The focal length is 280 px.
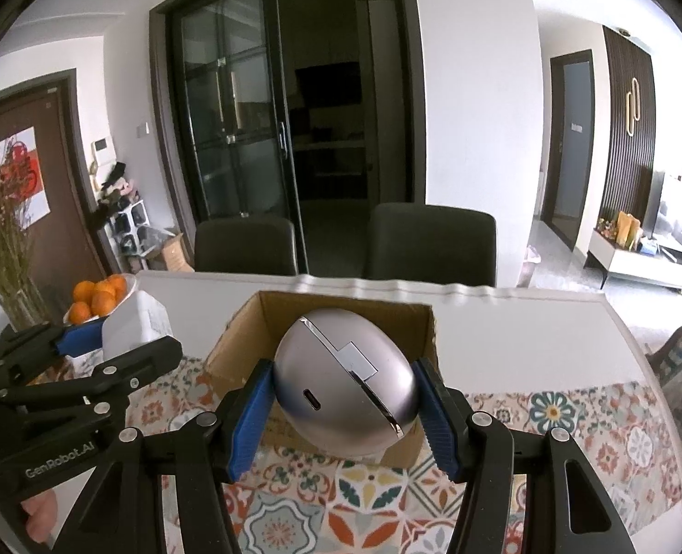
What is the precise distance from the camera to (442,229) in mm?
741

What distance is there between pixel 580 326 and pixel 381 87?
140.3 centimetres

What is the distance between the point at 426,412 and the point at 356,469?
28.0cm

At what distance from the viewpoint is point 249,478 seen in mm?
284

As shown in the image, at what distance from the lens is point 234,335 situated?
32.2cm

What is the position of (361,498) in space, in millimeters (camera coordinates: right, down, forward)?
(24, 259, 259)

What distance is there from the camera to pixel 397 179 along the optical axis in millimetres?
1507

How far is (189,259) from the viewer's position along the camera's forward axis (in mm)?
1855

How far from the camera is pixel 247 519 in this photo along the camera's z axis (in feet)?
0.766

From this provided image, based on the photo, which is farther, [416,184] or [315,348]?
[416,184]

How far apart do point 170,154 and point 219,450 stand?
1.932m

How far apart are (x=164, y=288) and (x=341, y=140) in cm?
269.4

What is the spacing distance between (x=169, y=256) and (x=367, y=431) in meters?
1.990

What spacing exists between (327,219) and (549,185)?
2767 millimetres

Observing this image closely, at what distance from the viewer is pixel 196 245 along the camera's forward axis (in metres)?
0.816

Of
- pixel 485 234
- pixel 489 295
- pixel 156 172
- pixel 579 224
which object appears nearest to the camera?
pixel 489 295

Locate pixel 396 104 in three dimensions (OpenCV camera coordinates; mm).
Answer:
(290, -915, 1282)

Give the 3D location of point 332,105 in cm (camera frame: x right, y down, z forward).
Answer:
(-9.6, -185.0, 266.7)

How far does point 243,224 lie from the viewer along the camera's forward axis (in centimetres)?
75.9

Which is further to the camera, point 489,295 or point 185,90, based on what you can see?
point 185,90

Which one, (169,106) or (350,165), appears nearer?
(169,106)

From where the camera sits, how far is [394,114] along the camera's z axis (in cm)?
131.7

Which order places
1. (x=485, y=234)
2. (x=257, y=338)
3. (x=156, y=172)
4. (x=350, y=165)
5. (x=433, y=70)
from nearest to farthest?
(x=257, y=338)
(x=485, y=234)
(x=433, y=70)
(x=156, y=172)
(x=350, y=165)
